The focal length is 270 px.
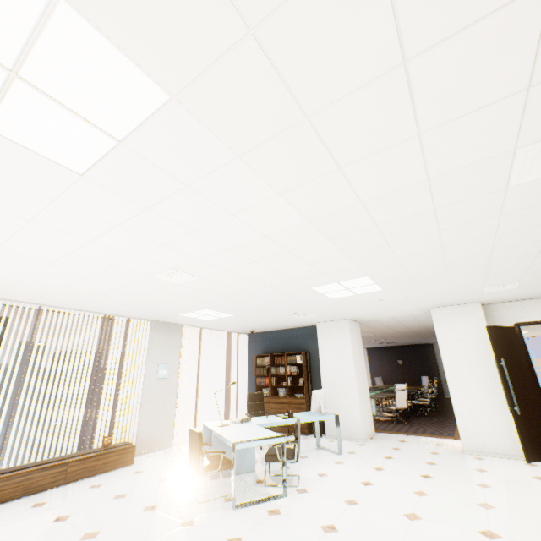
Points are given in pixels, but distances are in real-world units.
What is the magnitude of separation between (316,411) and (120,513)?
3.85 m

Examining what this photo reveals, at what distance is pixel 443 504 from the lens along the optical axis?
3525mm

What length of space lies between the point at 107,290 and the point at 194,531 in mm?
3480

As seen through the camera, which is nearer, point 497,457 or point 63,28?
point 63,28

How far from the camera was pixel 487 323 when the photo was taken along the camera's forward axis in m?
6.20

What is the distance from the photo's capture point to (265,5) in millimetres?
1036

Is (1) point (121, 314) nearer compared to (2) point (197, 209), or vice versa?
(2) point (197, 209)

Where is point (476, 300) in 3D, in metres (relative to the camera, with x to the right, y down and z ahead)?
(4.49, 0.65, 5.89)

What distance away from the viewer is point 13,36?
1.11 meters

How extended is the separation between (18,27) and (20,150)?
0.82 meters

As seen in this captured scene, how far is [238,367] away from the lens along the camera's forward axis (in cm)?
989

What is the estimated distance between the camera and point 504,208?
2.43 meters

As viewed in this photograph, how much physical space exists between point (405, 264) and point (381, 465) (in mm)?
3912

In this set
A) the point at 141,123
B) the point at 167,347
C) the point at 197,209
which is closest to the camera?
the point at 141,123

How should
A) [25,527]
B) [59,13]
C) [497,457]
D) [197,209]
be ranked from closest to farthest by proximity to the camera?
[59,13]
[197,209]
[25,527]
[497,457]

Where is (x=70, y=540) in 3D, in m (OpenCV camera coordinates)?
(-2.20, 2.98, 2.98)

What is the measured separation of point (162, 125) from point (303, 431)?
26.4ft

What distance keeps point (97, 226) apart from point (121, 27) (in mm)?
1848

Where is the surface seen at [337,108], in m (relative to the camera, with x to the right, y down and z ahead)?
(0.36, -0.87, 1.46)

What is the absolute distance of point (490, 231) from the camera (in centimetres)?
284

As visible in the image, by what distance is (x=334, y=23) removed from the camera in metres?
1.09

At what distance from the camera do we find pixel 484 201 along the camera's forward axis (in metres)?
2.32

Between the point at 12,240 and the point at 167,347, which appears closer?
the point at 12,240
